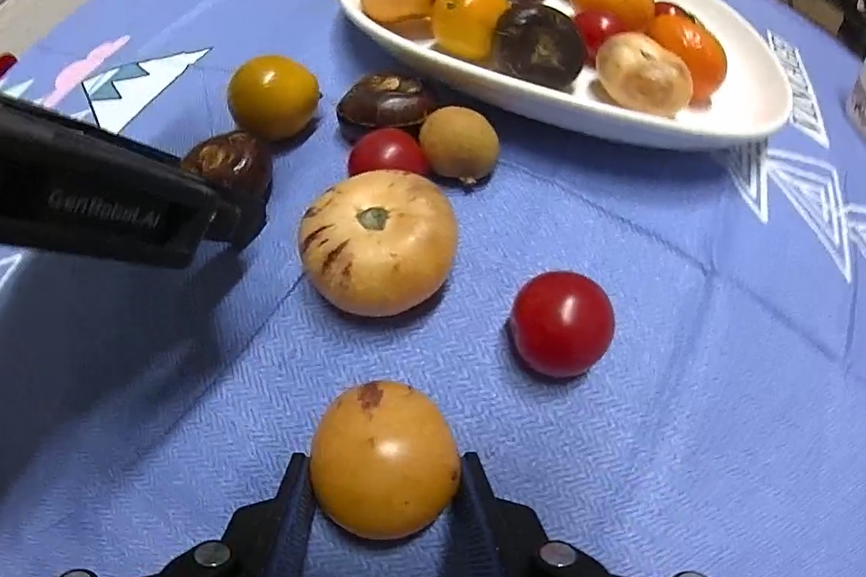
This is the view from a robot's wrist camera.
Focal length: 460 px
Let me check the distance from the white oval plate at [739, 114] to the speckled tan fruit at [383, 450].
A) 348mm
B) 234mm
B)
Quick check: the speckled tan fruit at [383, 450] wider than 70mm?
A) No
B) Yes
A)
which is nearer, the white oval plate or the speckled tan fruit at [383, 450]
A) the white oval plate
B) the speckled tan fruit
B)
